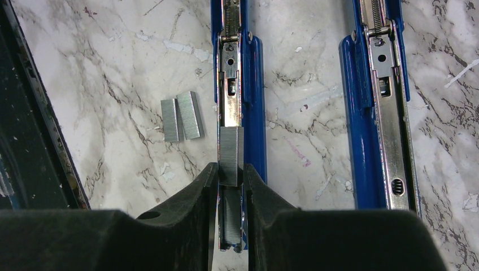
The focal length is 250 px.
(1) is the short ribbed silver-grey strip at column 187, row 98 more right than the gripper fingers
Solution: no
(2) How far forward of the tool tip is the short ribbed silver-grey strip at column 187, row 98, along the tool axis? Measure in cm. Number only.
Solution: 5.9
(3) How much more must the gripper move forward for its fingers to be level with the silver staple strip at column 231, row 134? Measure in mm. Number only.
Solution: 17
